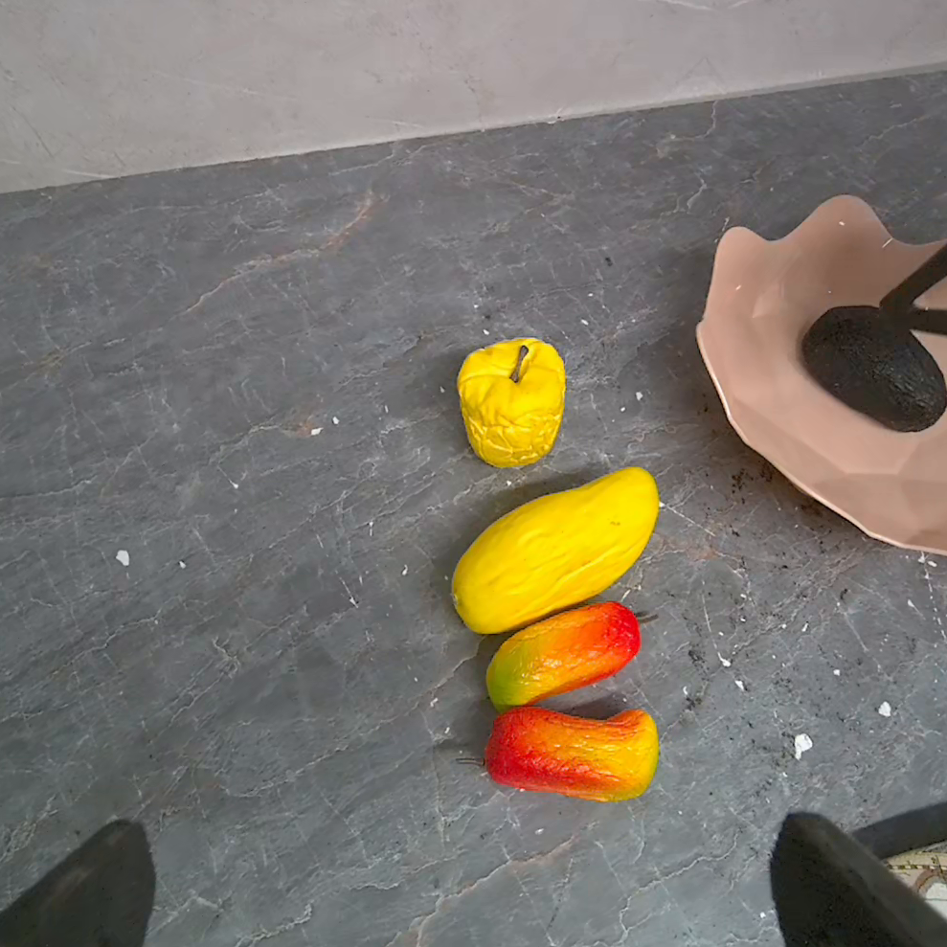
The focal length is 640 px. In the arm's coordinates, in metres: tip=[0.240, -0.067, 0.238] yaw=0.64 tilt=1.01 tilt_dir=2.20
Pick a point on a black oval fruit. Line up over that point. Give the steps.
Black oval fruit: at (875, 370)
Spot straight below the gripper: (450, 905)
Offset right in the image ≈ 0.258 m
Offset up in the image ≈ 0.260 m
Image right, in the arm's axes = (cos(yaw), sin(yaw)) = (cos(0.64), sin(0.64)) = (0.802, 0.597)
Image up, in the arm's axes = (-sin(yaw), cos(yaw)) = (-0.597, 0.802)
Move = offset right × image right + offset up × image up = 0.258 × (0.802, 0.597) + 0.260 × (-0.597, 0.802) = (0.052, 0.363) m
Target = tip + move = (0.240, -0.067) + (0.052, 0.363) = (0.292, 0.296) m
Length of the move = √(0.052² + 0.363²) = 0.367 m
Lined up before moving (within 0.02 m)? 0.367 ≥ 0.02, so no
